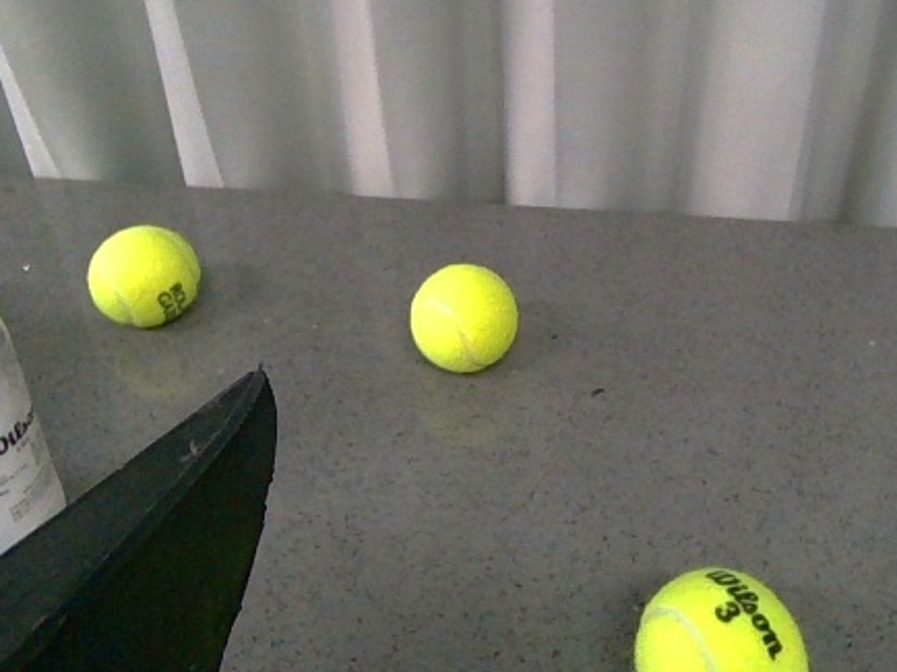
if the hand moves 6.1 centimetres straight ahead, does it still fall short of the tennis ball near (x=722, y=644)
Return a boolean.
true

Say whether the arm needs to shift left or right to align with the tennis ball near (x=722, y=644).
right

